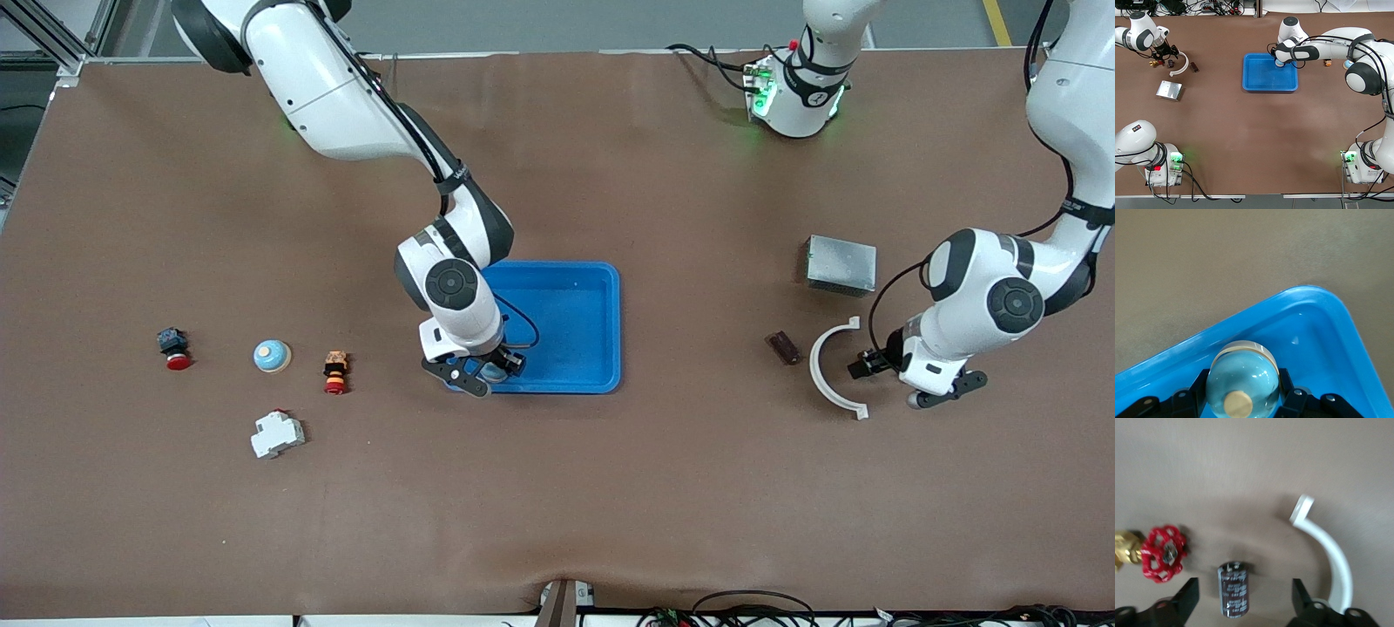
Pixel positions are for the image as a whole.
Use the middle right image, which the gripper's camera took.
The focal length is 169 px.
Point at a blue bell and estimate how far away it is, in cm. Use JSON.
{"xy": [1242, 383], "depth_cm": 11.5}
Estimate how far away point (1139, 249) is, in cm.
16.2
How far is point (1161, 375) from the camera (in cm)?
16.9
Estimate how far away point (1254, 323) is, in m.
0.13
